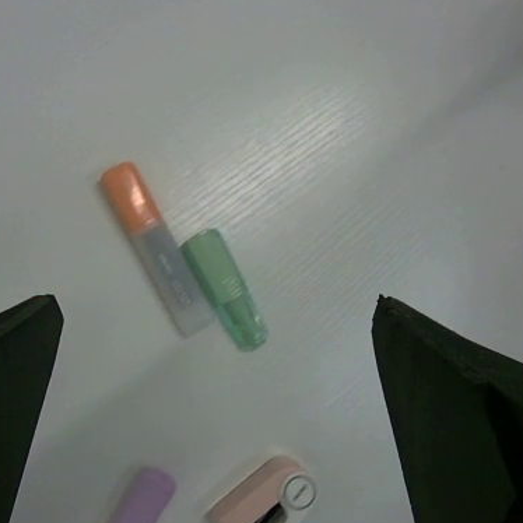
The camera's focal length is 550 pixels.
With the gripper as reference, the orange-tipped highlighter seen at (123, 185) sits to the left.
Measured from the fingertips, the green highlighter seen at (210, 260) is 0.206 metres away.
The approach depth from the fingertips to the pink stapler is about 0.010 metres.
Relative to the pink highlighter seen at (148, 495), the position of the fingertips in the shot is higher.
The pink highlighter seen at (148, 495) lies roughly 0.250 metres from the fingertips.
